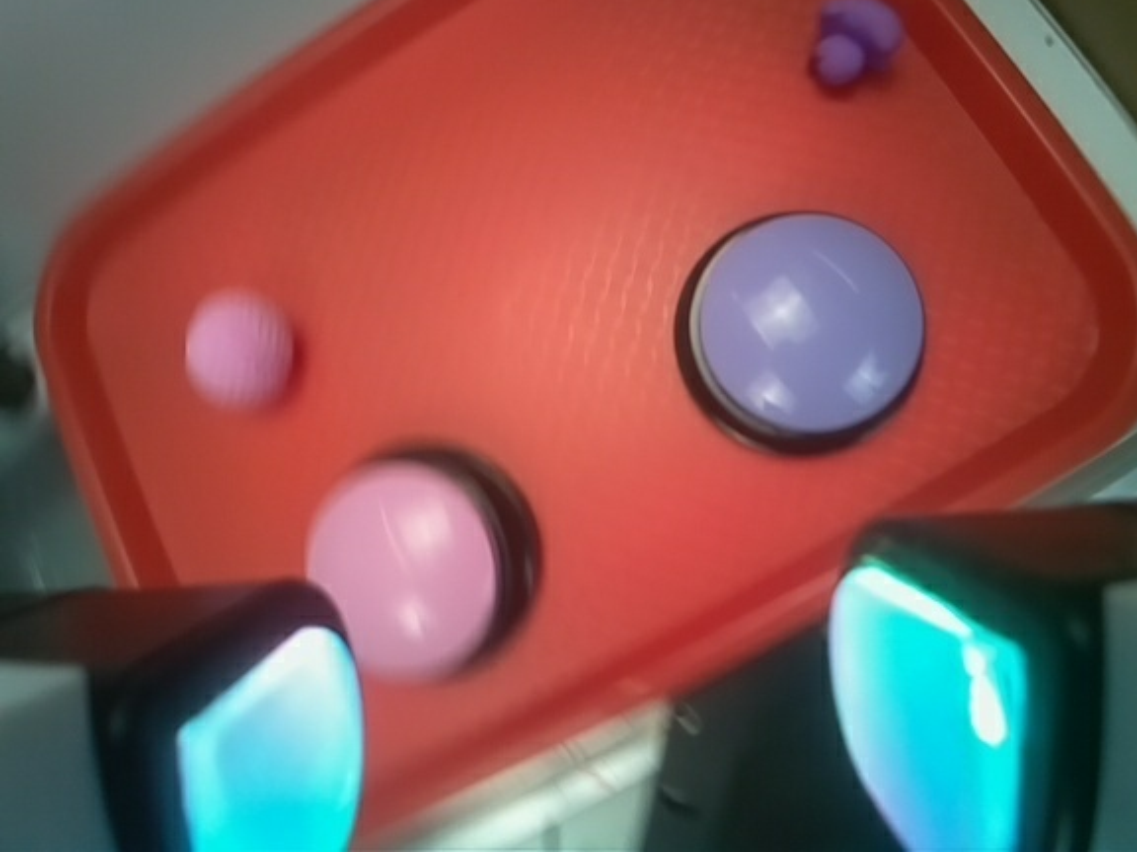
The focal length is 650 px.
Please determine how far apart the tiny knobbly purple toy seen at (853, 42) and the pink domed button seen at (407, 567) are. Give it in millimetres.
About 248 mm
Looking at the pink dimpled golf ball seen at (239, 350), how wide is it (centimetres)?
About 4.0 cm
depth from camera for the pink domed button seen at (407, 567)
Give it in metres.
About 0.220 m
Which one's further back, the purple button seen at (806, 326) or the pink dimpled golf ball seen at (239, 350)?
The pink dimpled golf ball
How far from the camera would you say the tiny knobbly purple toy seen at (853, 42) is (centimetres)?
About 23.4 cm
